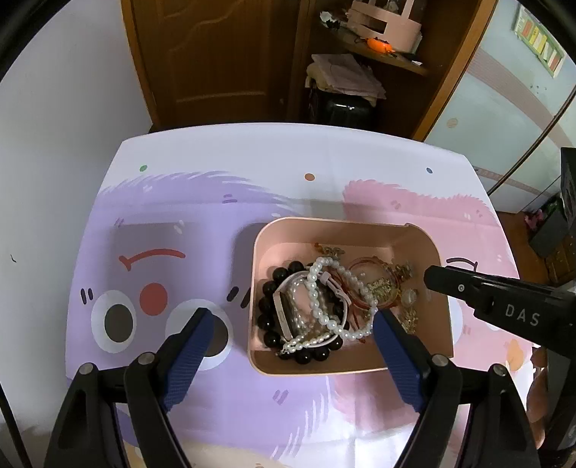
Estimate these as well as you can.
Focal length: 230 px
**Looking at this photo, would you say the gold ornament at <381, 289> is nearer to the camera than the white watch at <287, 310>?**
nope

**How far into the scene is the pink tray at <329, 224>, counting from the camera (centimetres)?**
20.7 centimetres

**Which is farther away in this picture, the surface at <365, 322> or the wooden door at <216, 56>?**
the wooden door at <216, 56>

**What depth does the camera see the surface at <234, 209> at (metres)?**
0.253 metres

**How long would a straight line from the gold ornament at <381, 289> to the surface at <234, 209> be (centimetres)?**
17.6 centimetres

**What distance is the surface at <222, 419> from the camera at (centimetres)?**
15.1 centimetres

